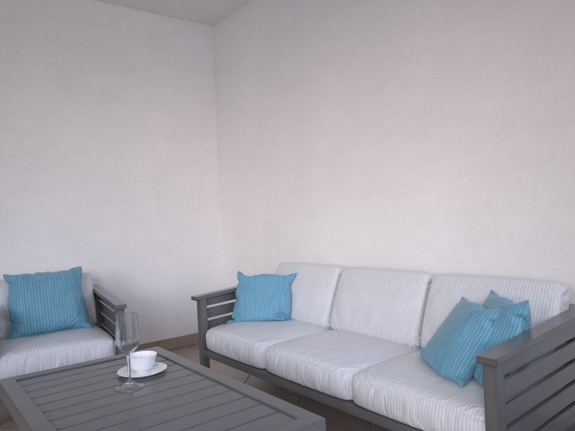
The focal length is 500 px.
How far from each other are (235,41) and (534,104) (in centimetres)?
276

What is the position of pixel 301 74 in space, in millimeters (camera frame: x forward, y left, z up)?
(3649, -105, 1031)

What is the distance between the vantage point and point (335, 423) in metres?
2.61

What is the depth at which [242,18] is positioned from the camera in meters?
4.24

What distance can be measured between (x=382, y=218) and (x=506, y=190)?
2.68 ft

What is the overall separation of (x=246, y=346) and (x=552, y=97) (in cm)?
203

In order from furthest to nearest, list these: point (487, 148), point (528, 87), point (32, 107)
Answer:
point (32, 107) → point (487, 148) → point (528, 87)

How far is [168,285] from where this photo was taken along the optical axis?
4287 mm

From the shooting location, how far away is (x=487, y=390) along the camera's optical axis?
1.69 meters

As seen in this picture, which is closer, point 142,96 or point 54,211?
point 54,211

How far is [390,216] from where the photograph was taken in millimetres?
3040

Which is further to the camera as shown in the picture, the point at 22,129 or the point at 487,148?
the point at 22,129

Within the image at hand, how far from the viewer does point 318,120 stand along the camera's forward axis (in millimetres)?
3528

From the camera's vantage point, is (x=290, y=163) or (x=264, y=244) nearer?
(x=290, y=163)

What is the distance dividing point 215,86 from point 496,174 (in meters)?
2.91

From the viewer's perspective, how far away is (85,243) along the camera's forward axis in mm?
3877

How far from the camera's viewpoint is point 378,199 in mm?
3109

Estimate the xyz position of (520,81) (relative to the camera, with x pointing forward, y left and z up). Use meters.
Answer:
(2.38, -1.11, 0.64)

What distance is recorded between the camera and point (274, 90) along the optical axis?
12.8 ft

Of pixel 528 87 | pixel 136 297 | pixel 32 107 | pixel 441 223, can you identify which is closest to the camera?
pixel 528 87

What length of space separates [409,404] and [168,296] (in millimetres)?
2776

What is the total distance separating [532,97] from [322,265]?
1.59 meters

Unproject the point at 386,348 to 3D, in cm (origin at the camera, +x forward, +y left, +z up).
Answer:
(252, -50, -67)
